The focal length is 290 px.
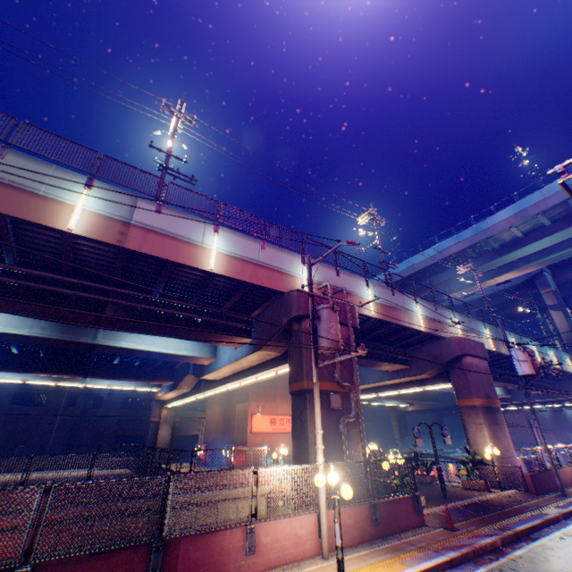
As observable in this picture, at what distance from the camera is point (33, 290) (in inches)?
449

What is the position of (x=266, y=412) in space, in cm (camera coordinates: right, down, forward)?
(-192, 1266, 2862)

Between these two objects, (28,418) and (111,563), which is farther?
(28,418)

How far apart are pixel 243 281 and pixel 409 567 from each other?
1072 cm

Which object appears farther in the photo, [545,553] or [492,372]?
[492,372]

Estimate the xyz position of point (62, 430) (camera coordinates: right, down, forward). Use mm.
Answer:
(-30334, 19557, 38750)

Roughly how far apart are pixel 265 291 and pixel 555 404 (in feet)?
161

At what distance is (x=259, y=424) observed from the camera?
2756 cm

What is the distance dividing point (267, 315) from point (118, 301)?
6947 mm

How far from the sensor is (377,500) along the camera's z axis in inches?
388

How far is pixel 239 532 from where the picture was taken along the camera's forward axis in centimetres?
723

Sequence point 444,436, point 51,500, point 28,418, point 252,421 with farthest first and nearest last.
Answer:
point 28,418 → point 252,421 → point 444,436 → point 51,500

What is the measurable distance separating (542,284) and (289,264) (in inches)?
1876

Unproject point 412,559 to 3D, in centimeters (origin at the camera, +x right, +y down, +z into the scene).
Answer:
(345, 747, 780)

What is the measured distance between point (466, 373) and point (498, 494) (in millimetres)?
7148

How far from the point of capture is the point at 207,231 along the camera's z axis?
12.9 metres

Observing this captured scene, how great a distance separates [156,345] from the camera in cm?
1823

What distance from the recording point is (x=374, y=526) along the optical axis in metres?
9.37

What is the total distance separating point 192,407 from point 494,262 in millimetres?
50637

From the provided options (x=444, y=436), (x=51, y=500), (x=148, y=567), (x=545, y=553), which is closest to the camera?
(x=51, y=500)

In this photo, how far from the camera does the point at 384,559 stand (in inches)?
310

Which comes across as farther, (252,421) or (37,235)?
(252,421)

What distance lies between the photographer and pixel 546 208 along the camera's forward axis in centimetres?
3108
